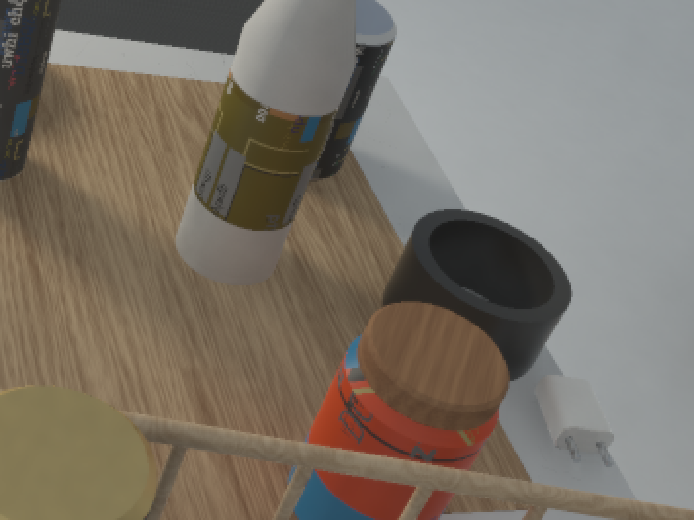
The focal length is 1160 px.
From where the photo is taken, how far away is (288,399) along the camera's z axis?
0.587m

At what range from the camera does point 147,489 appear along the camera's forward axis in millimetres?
356

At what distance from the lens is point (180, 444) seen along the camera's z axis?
16.52 inches

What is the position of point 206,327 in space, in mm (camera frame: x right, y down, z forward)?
(-74, 36, 607)

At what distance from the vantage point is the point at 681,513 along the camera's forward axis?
1.571 ft

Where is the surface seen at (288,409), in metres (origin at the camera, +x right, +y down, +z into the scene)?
(-0.030, 0.075, 0.581)

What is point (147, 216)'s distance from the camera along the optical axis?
66.4 cm

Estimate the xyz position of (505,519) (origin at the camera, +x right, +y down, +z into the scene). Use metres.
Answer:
(0.077, 0.127, 0.577)

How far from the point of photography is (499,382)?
0.483 meters

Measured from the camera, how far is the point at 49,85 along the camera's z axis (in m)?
0.735

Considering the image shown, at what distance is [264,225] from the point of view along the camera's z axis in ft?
2.032

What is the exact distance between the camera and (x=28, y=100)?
0.611 meters
